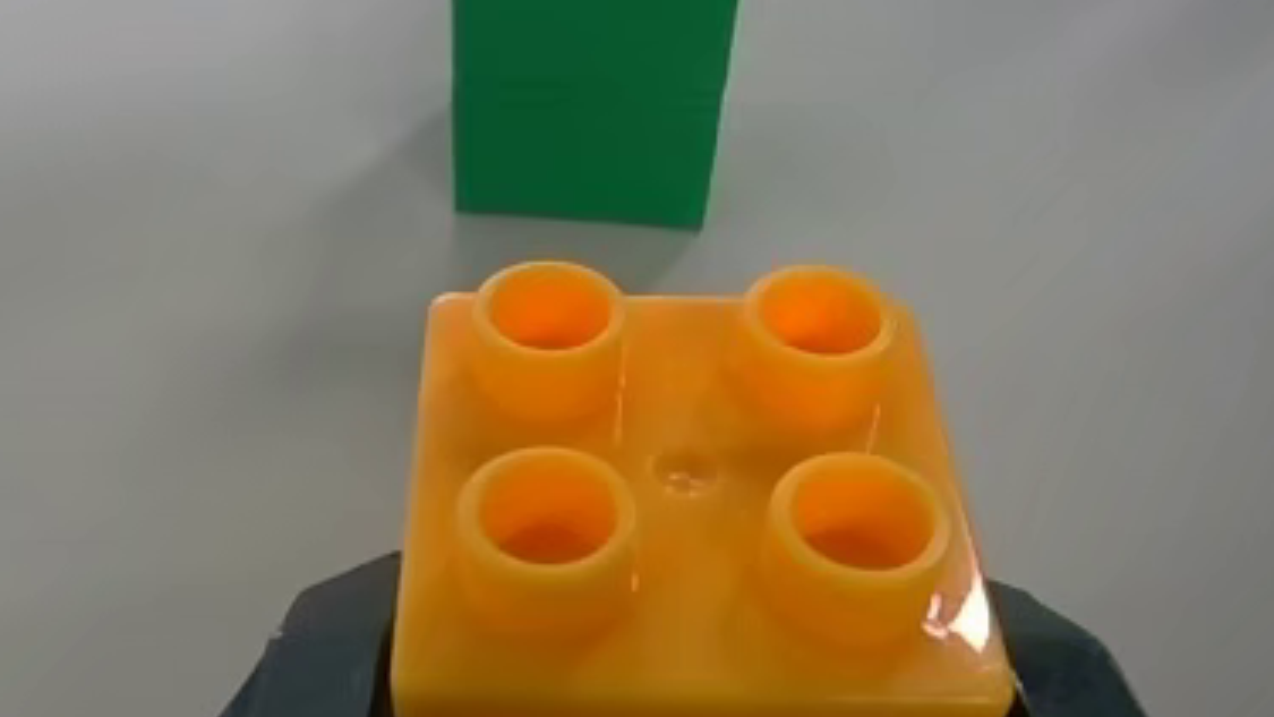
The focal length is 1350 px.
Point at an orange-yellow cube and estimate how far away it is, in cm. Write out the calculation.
Position in the image: (701, 677)
Endpoints: (395, 628), (990, 628)
Apparent size = 990 - 395 = 595 px
Physical size ≈ 3.2 cm
Distance = focal length * physical size / apparent size = 1350 * 3.2 / 595 = 7.3 cm
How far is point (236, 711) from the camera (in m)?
0.073
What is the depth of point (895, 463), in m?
0.080
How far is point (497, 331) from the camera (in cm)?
8.1
